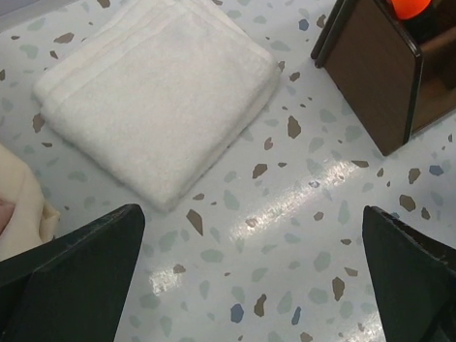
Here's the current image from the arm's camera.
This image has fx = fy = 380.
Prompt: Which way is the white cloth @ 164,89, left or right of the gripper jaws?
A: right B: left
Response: B

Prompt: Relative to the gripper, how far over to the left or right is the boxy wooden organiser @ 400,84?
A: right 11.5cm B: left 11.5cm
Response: A

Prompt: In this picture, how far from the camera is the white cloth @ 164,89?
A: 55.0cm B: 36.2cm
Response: B

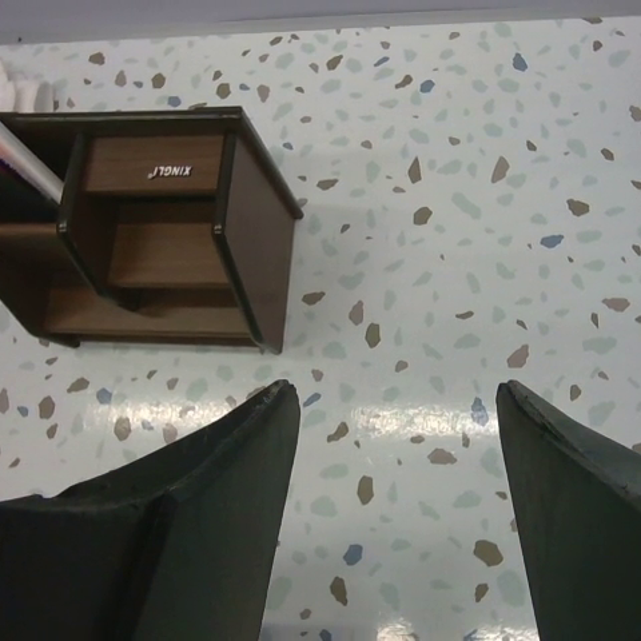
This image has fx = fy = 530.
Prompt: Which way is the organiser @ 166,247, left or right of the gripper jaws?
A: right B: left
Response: B

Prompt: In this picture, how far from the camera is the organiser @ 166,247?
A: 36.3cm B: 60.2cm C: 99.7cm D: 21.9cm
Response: A

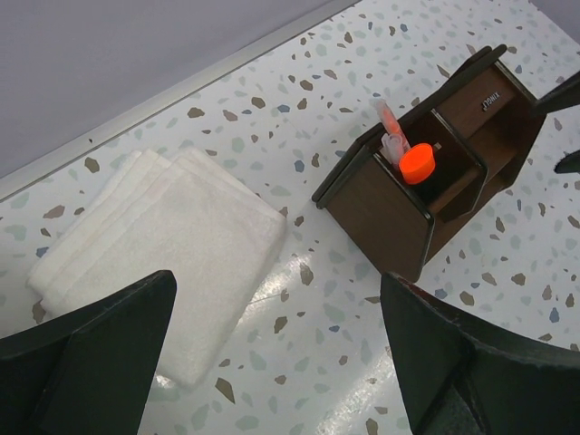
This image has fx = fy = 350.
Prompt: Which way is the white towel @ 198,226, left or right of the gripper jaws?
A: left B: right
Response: A

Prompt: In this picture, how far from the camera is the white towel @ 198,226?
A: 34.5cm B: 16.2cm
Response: A

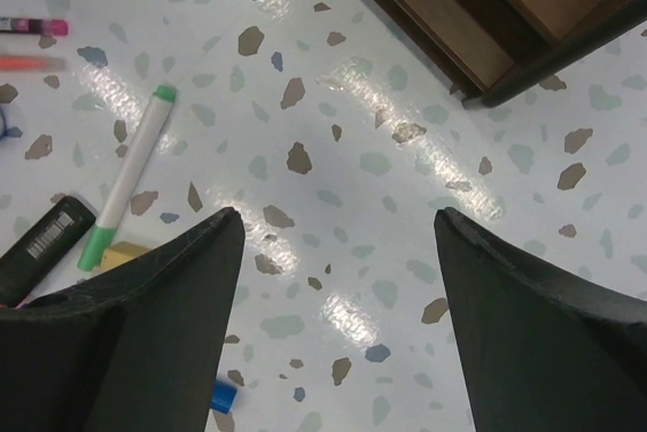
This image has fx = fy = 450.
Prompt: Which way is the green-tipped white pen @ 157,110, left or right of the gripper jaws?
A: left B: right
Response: A

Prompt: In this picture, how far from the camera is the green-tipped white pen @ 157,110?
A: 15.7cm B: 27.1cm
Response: B

